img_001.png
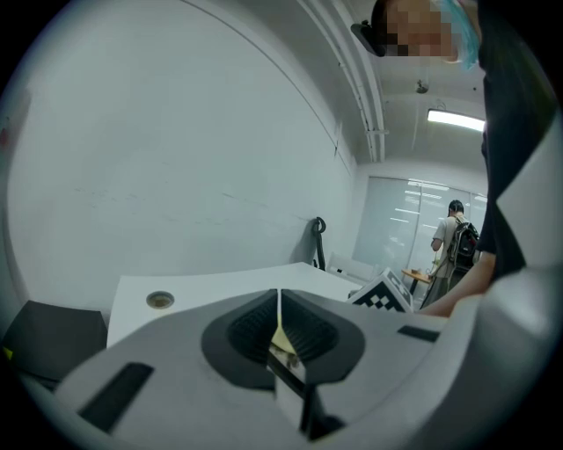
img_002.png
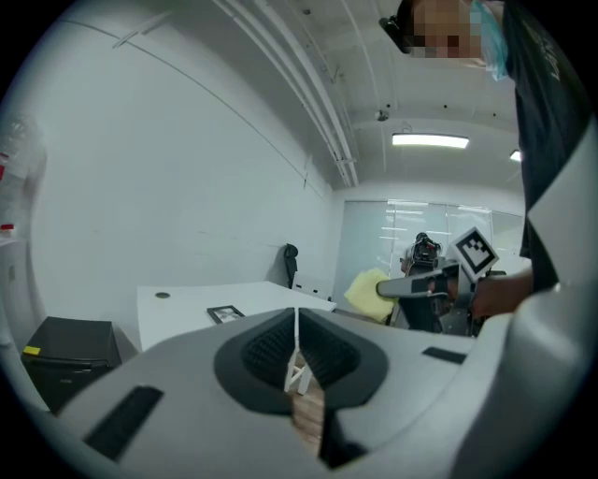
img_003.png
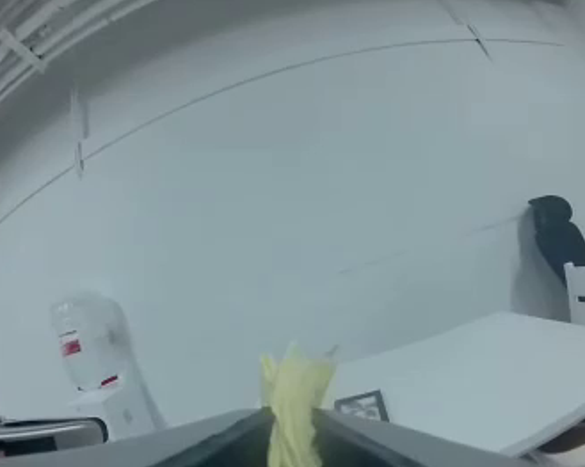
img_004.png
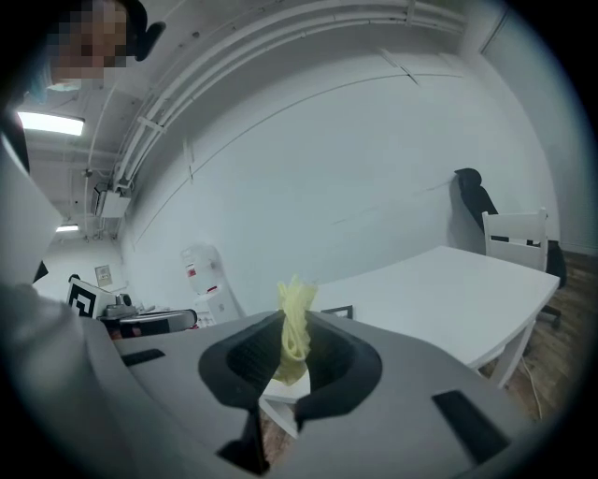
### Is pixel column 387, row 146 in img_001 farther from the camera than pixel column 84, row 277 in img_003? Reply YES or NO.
YES

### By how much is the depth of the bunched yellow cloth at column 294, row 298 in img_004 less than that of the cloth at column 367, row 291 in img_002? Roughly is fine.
11 cm

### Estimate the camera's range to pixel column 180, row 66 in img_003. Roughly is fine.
144 cm

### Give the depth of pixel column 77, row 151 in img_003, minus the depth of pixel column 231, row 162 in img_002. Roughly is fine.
39 cm

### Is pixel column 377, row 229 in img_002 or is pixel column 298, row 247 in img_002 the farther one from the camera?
Pixel column 377, row 229 in img_002

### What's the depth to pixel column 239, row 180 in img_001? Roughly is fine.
69 cm

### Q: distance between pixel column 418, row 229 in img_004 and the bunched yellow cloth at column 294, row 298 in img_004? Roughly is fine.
106 cm

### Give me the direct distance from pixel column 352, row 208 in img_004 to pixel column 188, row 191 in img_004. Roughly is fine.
170 cm

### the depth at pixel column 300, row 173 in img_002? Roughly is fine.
190 cm

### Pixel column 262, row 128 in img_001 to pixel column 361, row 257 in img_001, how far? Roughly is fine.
257 cm

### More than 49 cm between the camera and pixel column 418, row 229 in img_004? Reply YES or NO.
YES

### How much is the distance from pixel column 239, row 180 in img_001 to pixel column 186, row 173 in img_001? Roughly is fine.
27 cm

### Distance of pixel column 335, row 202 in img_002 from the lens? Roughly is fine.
304 cm

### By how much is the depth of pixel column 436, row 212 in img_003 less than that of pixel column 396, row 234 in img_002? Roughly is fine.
127 cm

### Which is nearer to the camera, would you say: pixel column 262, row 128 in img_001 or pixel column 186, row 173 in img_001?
Pixel column 186, row 173 in img_001

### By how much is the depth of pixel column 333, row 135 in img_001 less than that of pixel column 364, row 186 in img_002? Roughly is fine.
136 cm

